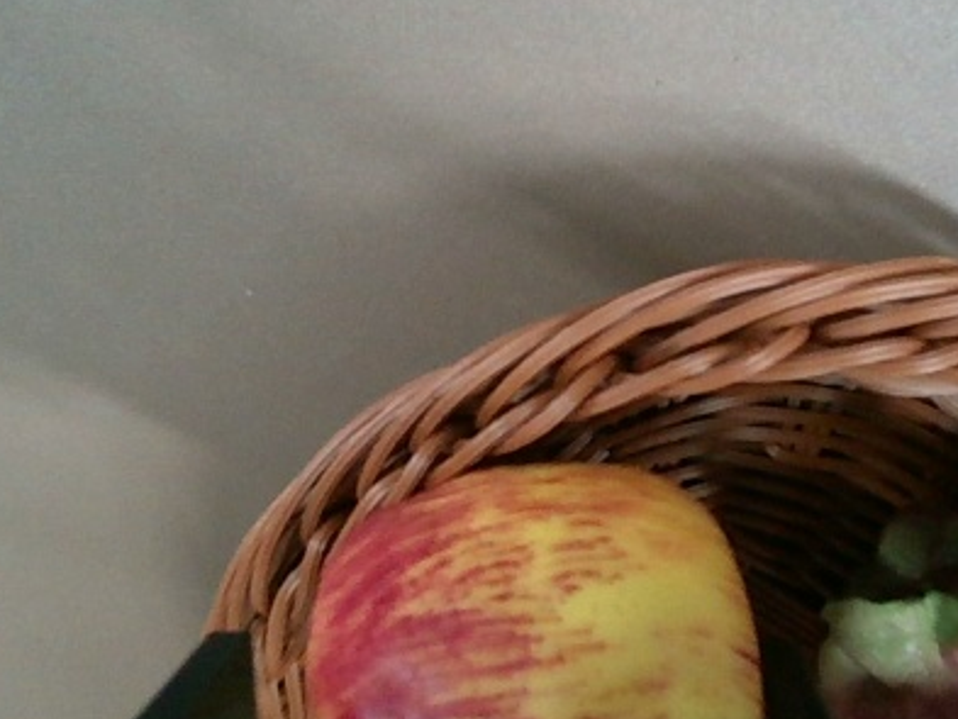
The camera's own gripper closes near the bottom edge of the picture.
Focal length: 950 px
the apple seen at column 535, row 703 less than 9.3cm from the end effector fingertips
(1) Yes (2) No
1
